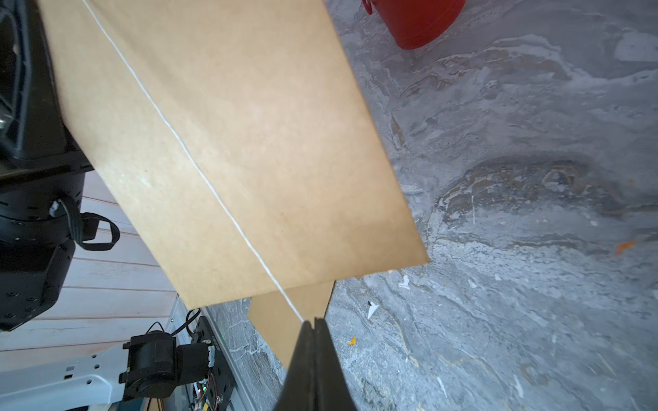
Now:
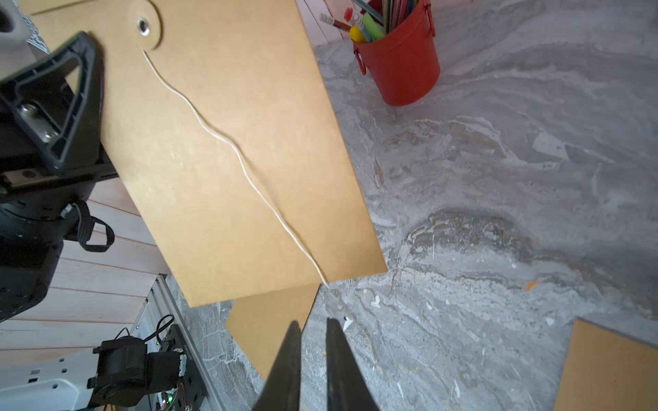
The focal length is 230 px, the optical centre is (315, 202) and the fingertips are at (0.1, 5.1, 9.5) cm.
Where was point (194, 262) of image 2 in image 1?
[184, 259]
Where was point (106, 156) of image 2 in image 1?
[74, 141]
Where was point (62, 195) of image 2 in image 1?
[44, 191]
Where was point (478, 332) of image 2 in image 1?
[545, 313]
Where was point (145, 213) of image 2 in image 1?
[123, 203]
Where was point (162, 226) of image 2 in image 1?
[143, 218]
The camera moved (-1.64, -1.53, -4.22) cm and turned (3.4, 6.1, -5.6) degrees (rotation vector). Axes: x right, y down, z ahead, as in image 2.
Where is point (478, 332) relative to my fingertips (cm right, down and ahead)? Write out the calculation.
Same point in image 1: (545, 313)
Lens distortion: small
Without the rotation = (545, 313) rotated by (-3.4, -6.1, 5.6) degrees = (495, 339)
Shift in x = 495 - 478 = 17 px
Pixels from centre = 495 - 315 = 180 px
Depth = (focal length * move right - pixels from centre * move ahead) / shift = (230 * (-1.64) - 180 * (-4.22)) / 17 = (-377.2 - (-759.6)) / 17 = 382.4 / 17 = 22.5 cm
Right of the camera ≈ 16.0 cm
Down from the camera ≈ 11.8 cm
From the fingertips = (right, down, depth) - fingertips = (16.0, 11.8, 22.5) - (0.1, 5.1, 9.5) = (15.9, 6.7, 13.0) cm
Would closing now pinch that exact spot? no
